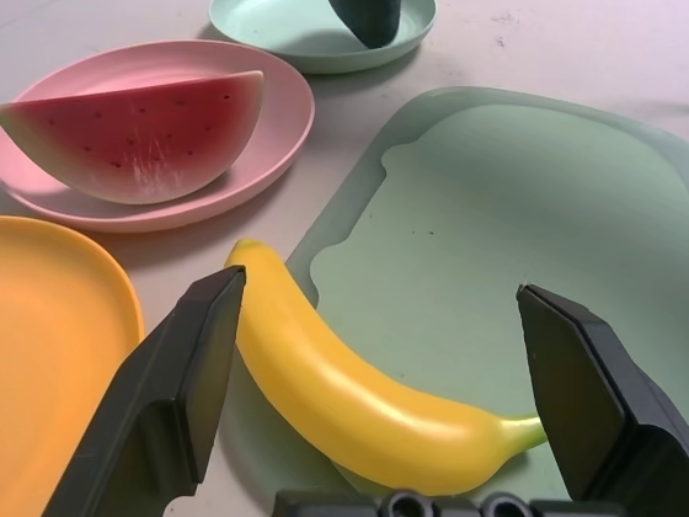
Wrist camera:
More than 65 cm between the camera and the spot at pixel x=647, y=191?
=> no
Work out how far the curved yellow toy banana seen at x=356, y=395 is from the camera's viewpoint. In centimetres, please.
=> ~17.1 cm
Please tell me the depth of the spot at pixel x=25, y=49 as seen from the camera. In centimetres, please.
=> ~44.3 cm
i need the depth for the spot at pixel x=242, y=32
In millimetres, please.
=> ~451 mm
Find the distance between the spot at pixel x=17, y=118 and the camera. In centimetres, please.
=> ~22.7 cm
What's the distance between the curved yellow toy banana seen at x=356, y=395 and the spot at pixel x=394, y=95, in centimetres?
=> ~27.3 cm
